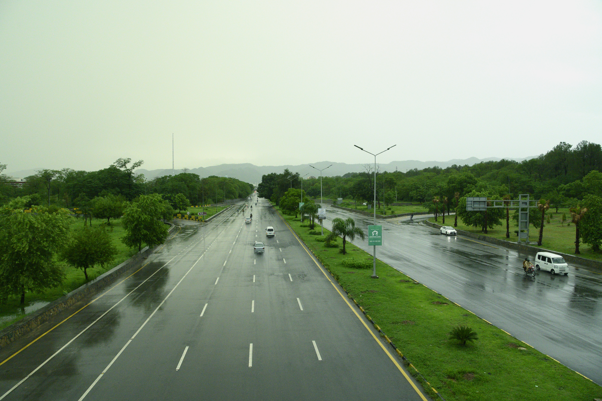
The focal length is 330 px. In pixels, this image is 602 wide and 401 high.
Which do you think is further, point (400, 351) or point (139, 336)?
point (139, 336)

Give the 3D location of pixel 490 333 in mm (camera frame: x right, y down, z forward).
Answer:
(9153, 6386, 15930)

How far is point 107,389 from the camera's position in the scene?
479 inches

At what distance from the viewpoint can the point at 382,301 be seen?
2055 cm

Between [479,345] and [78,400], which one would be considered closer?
[78,400]

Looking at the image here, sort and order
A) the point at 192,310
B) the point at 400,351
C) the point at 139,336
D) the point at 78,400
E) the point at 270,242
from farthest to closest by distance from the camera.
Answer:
1. the point at 270,242
2. the point at 192,310
3. the point at 139,336
4. the point at 400,351
5. the point at 78,400

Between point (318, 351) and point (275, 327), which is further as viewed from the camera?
point (275, 327)

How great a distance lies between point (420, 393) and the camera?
1143 centimetres

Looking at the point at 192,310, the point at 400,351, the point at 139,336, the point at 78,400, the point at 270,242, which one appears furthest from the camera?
the point at 270,242

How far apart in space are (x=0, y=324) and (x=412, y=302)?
950 inches

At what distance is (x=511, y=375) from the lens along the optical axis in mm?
12250

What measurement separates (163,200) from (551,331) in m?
56.8

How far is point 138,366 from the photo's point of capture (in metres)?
13.7

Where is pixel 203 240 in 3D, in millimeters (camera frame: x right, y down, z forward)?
(-15039, 6180, 51000)

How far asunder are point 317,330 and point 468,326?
747cm

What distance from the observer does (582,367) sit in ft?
42.8

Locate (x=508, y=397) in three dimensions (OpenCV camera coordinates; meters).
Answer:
(6.85, 6.50, 10.94)

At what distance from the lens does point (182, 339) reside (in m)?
16.1

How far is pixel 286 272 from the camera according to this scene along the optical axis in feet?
97.1

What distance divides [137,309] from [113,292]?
579 cm

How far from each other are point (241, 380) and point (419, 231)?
50.8 m

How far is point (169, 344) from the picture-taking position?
51.7 feet

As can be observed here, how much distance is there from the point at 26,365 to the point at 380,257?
96.5ft
